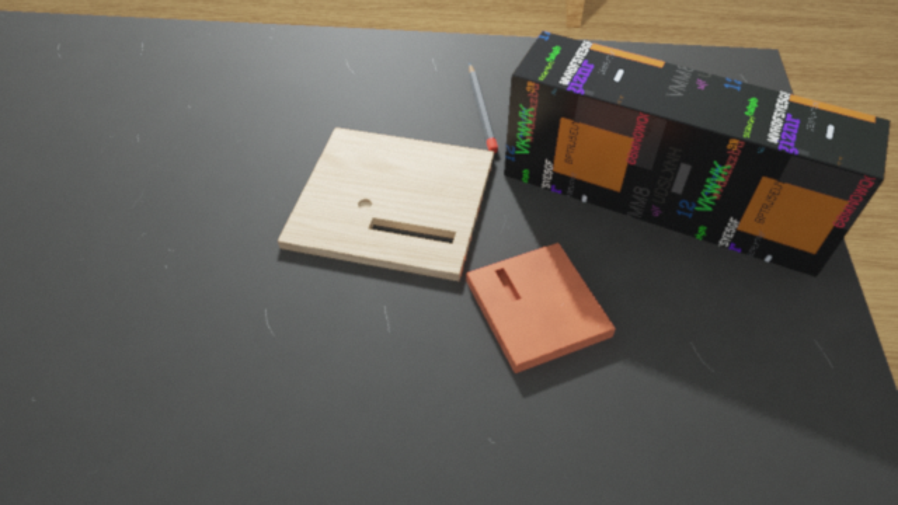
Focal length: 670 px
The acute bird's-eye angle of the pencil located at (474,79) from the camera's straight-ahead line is 8 degrees.
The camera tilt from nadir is 39 degrees.
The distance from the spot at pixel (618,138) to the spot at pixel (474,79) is 20 cm.
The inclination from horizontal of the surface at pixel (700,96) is 0 degrees.
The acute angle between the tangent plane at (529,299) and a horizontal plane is 0 degrees.
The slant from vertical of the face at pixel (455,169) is 90 degrees.
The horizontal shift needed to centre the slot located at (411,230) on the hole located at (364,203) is 5 cm.
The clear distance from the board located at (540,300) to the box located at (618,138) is 6 cm.
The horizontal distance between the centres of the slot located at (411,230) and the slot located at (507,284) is 9 cm.
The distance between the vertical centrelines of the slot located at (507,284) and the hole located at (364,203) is 14 cm.
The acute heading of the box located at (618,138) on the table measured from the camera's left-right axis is 26 degrees.
